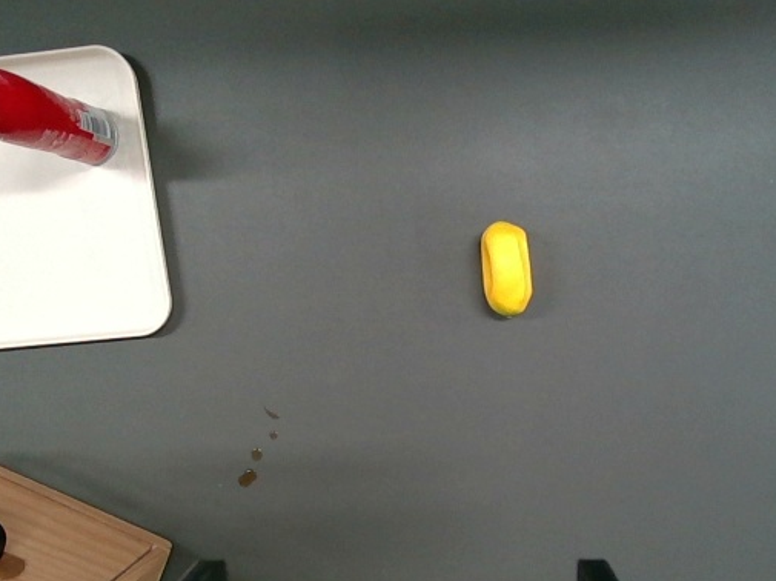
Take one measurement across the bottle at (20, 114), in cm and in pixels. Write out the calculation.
Real size: about 4.8 cm
Edges: (9, 142), (33, 84)
Size in pixels = sqrt((33 - 9)^2 + (142 - 84)^2) = 63 px
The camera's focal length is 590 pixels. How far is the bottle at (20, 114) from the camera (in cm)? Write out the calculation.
Distance from the camera = focal length * real size / size in pixels = 590 * 4.8 / 63 = 45.0 cm
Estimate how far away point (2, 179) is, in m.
0.562
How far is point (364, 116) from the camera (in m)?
0.538
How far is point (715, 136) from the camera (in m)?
0.526
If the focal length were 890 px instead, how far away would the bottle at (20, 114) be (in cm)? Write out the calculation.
Distance from the camera = focal length * real size / size in pixels = 890 * 4.8 / 63 = 67.8 cm
